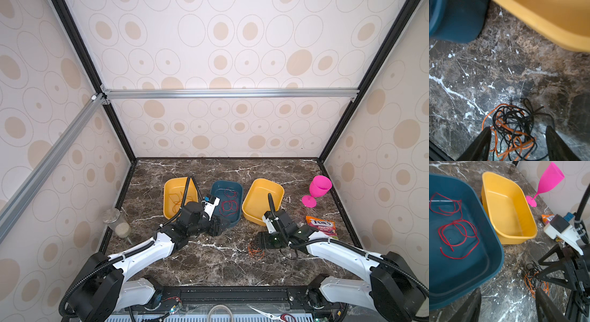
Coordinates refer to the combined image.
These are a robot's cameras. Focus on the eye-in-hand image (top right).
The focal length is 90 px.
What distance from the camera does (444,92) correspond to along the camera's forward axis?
0.692ft

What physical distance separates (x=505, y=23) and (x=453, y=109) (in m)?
0.187

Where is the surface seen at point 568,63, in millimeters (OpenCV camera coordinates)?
(68, -18, 97)

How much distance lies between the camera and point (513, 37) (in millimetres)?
125

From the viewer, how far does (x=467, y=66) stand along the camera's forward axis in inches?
6.75

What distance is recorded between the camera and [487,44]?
147 millimetres

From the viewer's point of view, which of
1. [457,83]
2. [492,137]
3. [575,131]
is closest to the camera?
[575,131]

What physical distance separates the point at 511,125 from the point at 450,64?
6.34 inches

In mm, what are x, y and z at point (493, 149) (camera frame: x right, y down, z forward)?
(-26, 112, 159)

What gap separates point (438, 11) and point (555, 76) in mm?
131

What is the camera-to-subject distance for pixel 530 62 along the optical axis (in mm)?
117

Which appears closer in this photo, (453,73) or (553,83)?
(553,83)

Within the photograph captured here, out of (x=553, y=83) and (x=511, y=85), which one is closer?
(x=553, y=83)

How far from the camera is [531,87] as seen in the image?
0.120 meters

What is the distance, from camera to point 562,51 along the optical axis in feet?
0.323

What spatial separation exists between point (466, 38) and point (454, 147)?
0.218 metres

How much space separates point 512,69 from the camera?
131 millimetres
